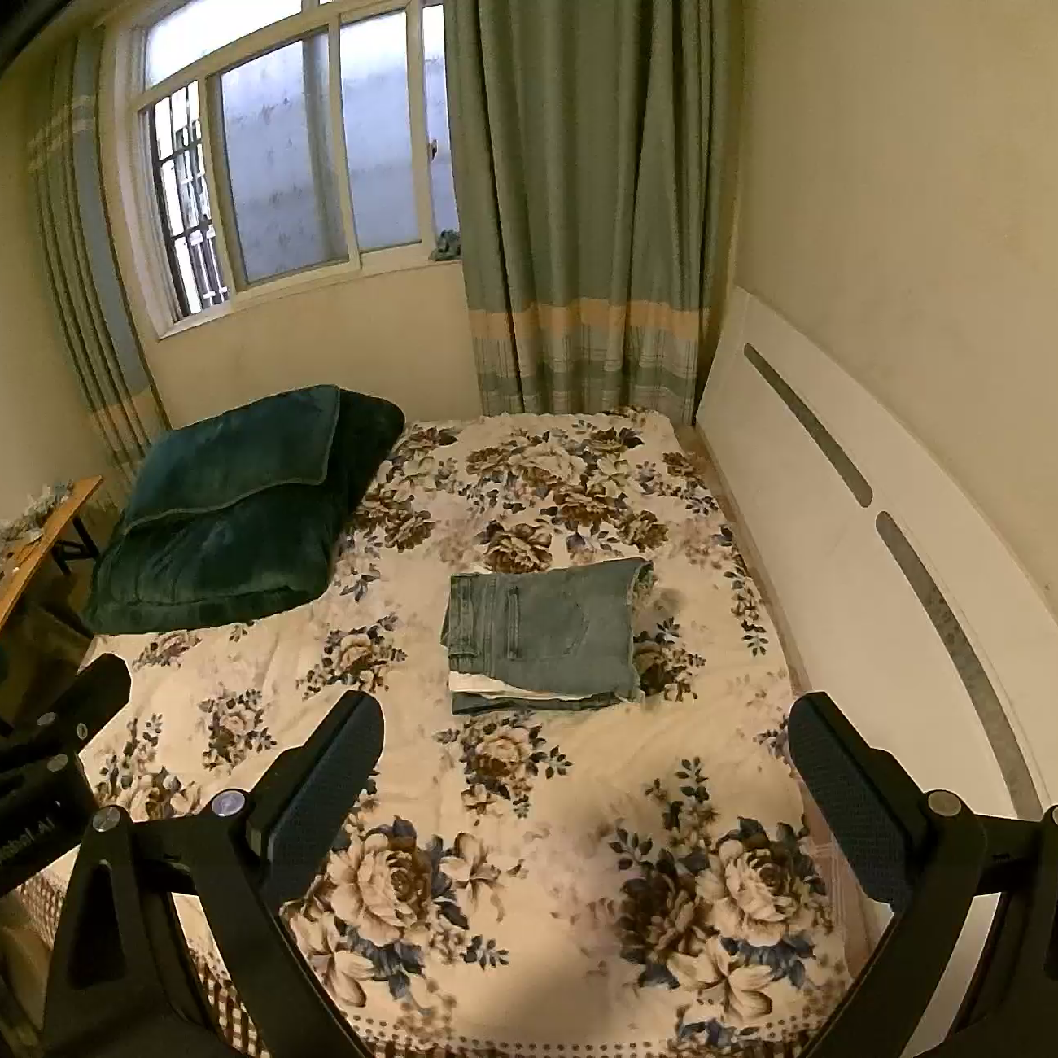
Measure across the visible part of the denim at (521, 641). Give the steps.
Real size ≈ 29.8 cm
Edges: (448, 648), (631, 631)
Apparent size = sqrt((631 - 448)^2 + (648 - 631)^2) = 184 px
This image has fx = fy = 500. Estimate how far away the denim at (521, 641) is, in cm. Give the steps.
Depth = focal length * real size / apparent size = 500 * 29.8 / 184 = 81.0 cm
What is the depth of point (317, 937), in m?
0.532
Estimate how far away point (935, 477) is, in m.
0.623
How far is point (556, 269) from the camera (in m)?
1.413
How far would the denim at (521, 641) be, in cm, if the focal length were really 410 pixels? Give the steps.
Depth = focal length * real size / apparent size = 410 * 29.8 / 184 = 66.4 cm
